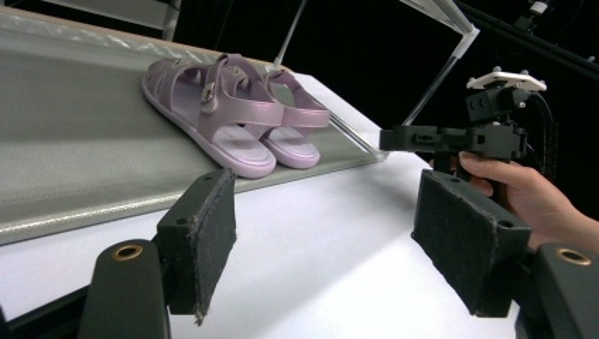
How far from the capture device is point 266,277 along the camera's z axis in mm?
196

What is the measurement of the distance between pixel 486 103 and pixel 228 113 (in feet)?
0.872

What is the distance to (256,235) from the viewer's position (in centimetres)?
22.1

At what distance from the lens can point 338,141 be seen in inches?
16.36

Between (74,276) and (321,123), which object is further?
(321,123)

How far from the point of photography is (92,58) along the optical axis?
0.299 m

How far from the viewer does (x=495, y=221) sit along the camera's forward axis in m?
0.068

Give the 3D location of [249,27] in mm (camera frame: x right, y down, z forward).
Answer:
(-257, -728, 1564)

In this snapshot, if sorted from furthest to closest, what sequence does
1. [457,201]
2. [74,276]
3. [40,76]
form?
1. [40,76]
2. [74,276]
3. [457,201]

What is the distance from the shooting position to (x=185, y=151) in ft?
0.823

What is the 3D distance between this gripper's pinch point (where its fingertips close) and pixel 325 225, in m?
0.158

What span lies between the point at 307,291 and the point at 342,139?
0.875 ft

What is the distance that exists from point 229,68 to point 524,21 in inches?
47.51

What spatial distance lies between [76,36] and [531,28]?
1.293 metres

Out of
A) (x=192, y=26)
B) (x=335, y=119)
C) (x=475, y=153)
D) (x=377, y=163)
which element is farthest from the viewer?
(x=192, y=26)

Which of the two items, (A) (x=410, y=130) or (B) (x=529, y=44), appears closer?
(A) (x=410, y=130)

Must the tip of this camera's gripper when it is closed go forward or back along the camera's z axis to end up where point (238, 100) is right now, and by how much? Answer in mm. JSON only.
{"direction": "forward", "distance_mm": 111}

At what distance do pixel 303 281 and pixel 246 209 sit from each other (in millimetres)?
69

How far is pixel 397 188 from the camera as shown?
392mm

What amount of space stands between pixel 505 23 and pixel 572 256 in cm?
130.3

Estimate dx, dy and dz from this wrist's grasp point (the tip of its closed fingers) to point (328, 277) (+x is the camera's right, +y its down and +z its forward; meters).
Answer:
(0.011, 0.070, 0.106)

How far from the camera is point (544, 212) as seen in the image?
0.298 metres

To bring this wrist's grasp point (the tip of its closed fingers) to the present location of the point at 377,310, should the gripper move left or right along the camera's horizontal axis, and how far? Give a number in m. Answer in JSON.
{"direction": "right", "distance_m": 0.046}

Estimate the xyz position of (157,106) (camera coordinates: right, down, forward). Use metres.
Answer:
(-0.126, -0.056, 0.271)

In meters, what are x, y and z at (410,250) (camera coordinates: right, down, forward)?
(0.106, 0.078, 0.294)

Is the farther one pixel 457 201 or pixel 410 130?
pixel 410 130

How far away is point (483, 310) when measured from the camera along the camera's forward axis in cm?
7.3
